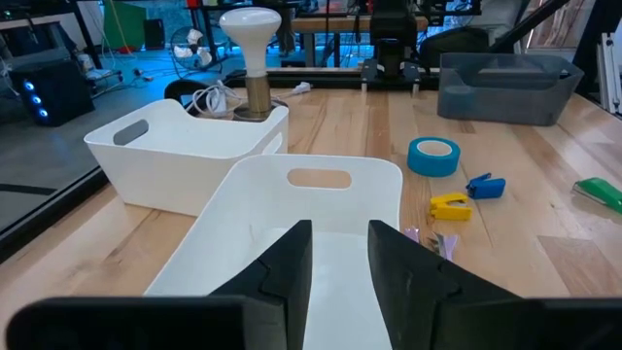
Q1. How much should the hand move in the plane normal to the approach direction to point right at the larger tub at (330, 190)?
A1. Right 1cm and down 5cm

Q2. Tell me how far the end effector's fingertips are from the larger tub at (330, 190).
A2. About 17cm

